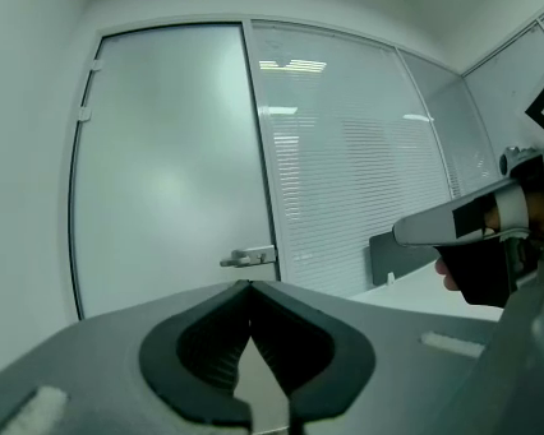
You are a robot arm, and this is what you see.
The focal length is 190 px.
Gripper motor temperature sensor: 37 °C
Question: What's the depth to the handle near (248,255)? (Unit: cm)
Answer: Roughly 74.5 centimeters.

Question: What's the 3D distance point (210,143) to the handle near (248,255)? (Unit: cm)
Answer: Roughly 48.6 centimeters.

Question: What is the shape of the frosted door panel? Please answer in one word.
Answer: Rectangular

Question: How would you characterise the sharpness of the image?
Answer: Somewhat soft and blurry

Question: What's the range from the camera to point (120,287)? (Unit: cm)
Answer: Roughly 60.8 centimeters.

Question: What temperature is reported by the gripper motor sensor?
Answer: The gripper motor sensor reports a temperature of 37 °C.

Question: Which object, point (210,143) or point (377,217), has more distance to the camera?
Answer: Point (377,217).

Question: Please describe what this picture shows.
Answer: The picture shows a dark gripper in front of a grey surface, with a frosted door, glass panels with blinds, and a hand-held device at the right in the background.

